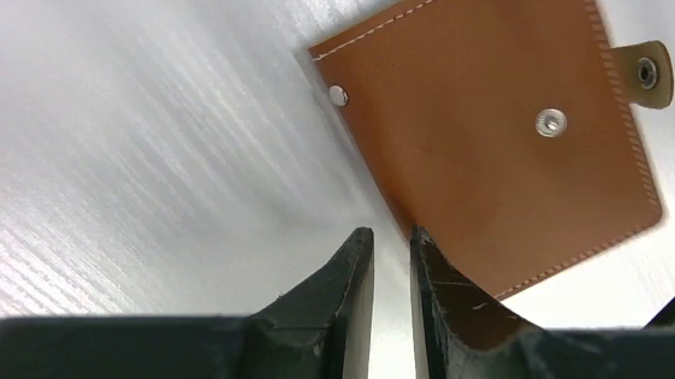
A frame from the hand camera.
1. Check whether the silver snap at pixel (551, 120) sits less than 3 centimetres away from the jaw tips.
nope
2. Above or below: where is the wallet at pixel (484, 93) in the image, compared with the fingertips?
above
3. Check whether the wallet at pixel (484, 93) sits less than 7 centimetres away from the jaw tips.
yep
